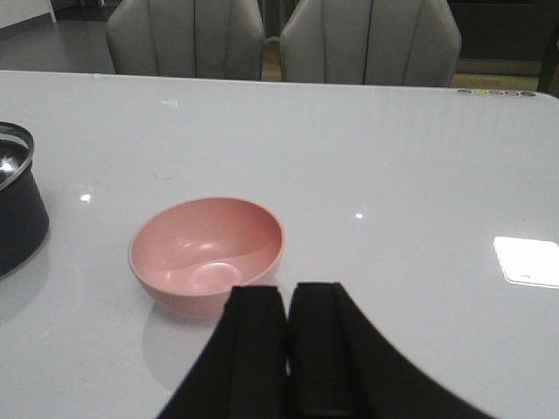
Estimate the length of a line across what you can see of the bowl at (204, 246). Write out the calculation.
Actual span ≈ 13.0 cm
Opposite edges: (147, 290), (271, 212)
Apparent span = √((271 − 147)² + (290 − 212)²) = 146 px
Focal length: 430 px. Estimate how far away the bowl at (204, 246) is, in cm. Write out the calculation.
Depth = focal length × actual span ÷ apparent span = 430 × 13.0 ÷ 146 = 38.3 cm
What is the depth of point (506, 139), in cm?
65.4
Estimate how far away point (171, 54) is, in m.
1.359
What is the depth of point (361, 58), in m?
1.245
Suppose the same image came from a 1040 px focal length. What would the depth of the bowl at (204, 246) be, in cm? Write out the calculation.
Depth = focal length × actual span ÷ apparent span = 1040 × 13.0 ÷ 146 = 92.6 cm
